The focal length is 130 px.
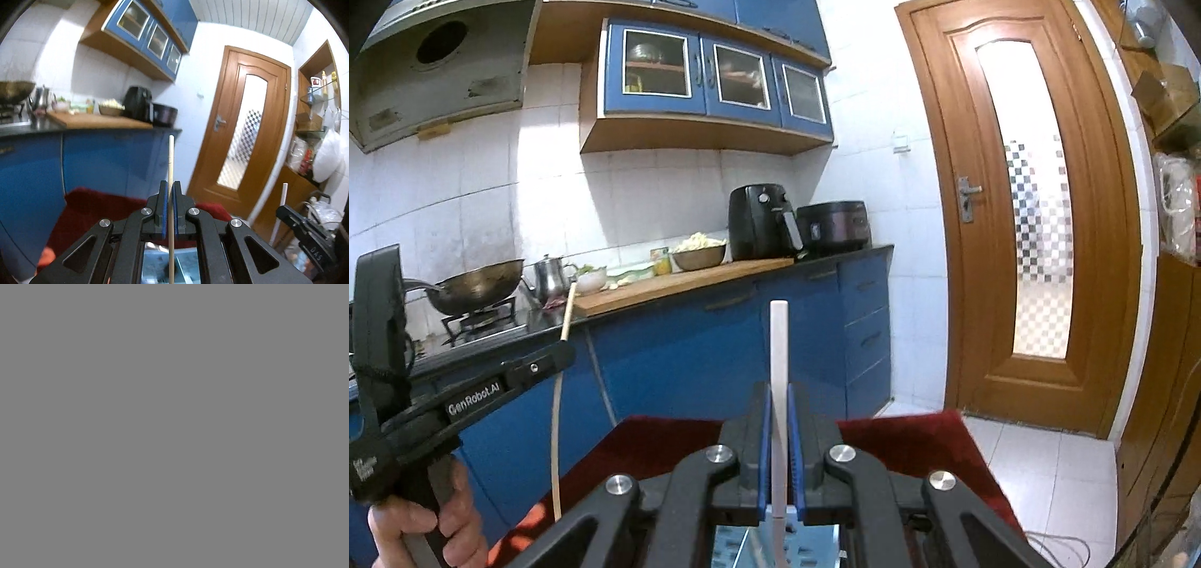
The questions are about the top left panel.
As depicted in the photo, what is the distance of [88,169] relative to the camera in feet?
1.760

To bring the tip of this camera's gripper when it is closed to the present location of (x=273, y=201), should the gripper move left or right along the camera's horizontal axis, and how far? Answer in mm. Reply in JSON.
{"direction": "right", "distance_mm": 980}

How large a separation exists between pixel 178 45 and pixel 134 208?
61.48 inches

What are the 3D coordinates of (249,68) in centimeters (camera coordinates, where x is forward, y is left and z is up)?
(111.3, -86.8, 90.7)

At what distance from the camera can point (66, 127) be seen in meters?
0.355

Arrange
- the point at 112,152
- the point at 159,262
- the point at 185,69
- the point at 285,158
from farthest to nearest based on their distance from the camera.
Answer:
the point at 185,69, the point at 285,158, the point at 112,152, the point at 159,262

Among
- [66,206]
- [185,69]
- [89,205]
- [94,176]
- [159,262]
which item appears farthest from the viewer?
[185,69]

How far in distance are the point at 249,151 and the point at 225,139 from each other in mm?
303

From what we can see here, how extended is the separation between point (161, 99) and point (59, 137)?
1.335 m

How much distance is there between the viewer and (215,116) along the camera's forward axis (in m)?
1.348

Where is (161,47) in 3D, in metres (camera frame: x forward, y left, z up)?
(0.967, 0.090, 0.917)

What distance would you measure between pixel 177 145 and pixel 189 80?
0.773 meters

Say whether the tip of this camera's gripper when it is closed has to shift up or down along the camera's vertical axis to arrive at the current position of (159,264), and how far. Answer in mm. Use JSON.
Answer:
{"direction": "down", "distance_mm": 158}

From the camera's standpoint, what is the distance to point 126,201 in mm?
406

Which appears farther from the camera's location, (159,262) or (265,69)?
(265,69)

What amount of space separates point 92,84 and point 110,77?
206mm

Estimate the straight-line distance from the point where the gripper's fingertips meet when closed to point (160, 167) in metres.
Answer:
1.237

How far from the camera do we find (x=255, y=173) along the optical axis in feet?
4.080

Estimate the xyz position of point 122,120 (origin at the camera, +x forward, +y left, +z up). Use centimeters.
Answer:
(78.3, 30.3, 18.3)

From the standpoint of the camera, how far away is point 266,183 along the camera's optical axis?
1.196 m

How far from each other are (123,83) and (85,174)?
96.9 centimetres

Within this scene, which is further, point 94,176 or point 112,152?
point 112,152

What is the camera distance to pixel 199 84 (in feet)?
4.461

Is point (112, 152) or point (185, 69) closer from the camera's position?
point (112, 152)

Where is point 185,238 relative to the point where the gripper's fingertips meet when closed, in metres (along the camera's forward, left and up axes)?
(-0.065, -0.008, -0.016)

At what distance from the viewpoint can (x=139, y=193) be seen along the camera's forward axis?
1.107 meters

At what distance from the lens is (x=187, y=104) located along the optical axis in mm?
1442
